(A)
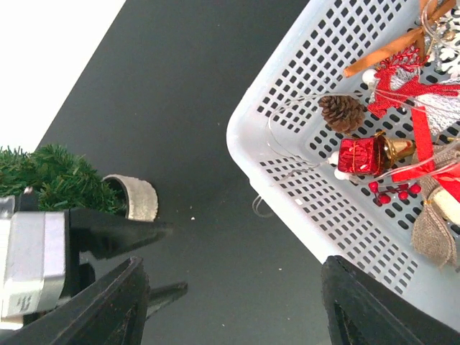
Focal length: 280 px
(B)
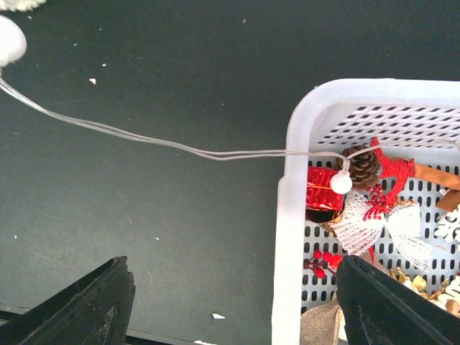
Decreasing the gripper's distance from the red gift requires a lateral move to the right.
